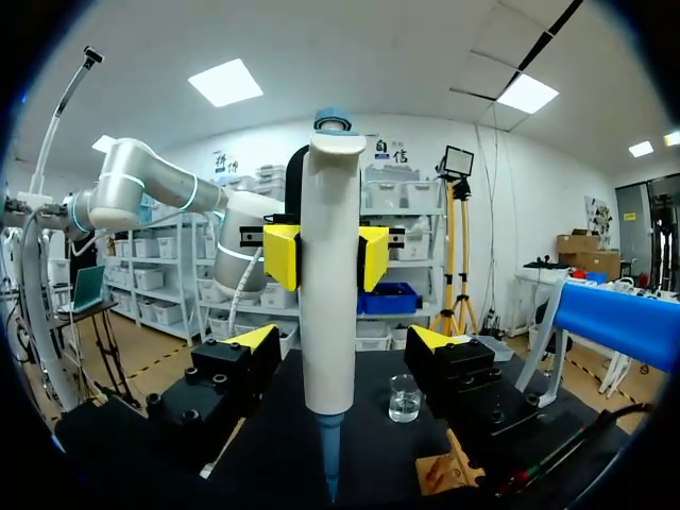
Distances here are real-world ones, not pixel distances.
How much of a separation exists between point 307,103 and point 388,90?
0.885 m

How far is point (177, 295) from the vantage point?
200.0 centimetres

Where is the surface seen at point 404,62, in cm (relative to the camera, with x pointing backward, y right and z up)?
(-138.8, 51.4, 160.5)

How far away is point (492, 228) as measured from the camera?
2170 millimetres

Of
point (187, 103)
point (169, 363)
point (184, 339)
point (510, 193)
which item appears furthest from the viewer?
point (510, 193)

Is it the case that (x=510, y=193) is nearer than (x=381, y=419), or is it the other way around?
(x=381, y=419)

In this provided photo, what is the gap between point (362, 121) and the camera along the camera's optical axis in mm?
2305

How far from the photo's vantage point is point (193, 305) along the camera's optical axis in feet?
6.821

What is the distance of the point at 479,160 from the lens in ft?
7.273

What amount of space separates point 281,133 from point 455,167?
1989 mm

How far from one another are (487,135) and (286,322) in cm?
325.3

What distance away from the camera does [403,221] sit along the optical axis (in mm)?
2076

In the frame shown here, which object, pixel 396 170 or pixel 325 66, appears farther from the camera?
pixel 396 170

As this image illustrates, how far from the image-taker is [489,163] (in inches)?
86.94

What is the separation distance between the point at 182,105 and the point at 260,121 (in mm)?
1057

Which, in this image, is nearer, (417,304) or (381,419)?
(381,419)

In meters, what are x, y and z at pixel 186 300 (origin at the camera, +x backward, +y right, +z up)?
(-2.036, -1.796, -0.590)

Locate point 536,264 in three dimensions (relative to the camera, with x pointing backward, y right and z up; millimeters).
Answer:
(-1739, 2039, -169)

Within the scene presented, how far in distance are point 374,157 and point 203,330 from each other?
8.653 feet

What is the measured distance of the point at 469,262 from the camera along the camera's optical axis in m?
2.208

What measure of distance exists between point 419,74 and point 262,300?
99.38 inches

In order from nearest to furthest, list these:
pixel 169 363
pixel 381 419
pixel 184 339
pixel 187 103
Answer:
pixel 381 419, pixel 169 363, pixel 187 103, pixel 184 339

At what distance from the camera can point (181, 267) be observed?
1877mm
